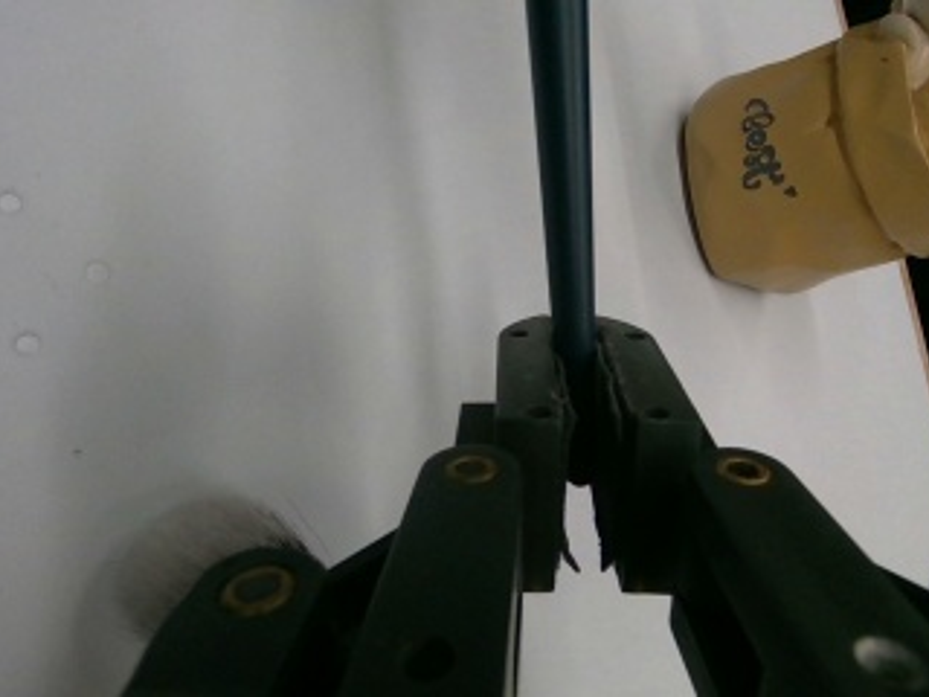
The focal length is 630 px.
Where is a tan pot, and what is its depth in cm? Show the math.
Position in the image: (831, 164)
Edges: (800, 57), (856, 267)
Apparent size = sqrt((856 - 800)**2 + (267 - 57)**2) = 217 px
Physical size ~ 7.2 cm
Depth = focal length * physical size / apparent size = 630 * 7.2 / 217 = 20.9 cm
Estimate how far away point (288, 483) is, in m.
0.12
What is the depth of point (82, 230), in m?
0.10
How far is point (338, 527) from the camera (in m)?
0.12
